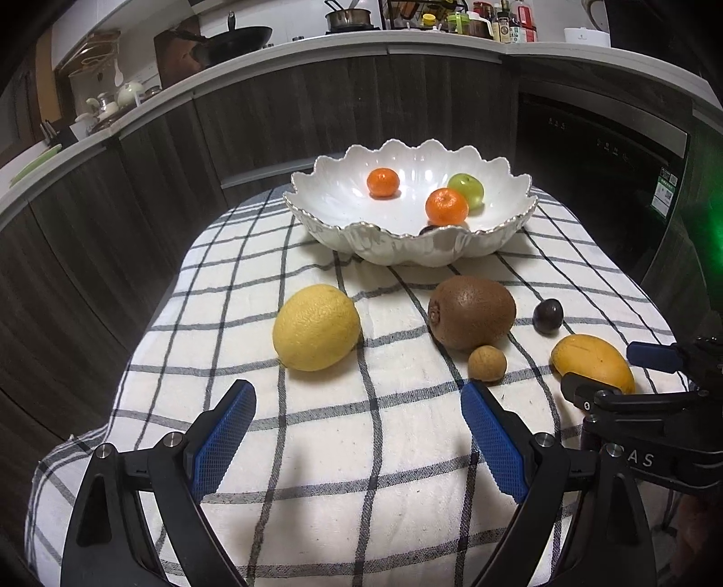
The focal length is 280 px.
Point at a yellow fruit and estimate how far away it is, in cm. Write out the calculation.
Pixel: (317, 327)
Edge pixels: (274, 346), (355, 310)
Size in the image = √((355 - 274)² + (346 - 310)²) = 89 px
True size ≈ 5.8 cm
Depth = focal length × true size / size in the image = 280 × 5.8 / 89 = 18.2 cm
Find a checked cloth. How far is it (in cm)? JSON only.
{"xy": [357, 477], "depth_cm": 14.0}
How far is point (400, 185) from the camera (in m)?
0.380
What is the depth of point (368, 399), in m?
0.178
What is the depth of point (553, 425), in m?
0.140
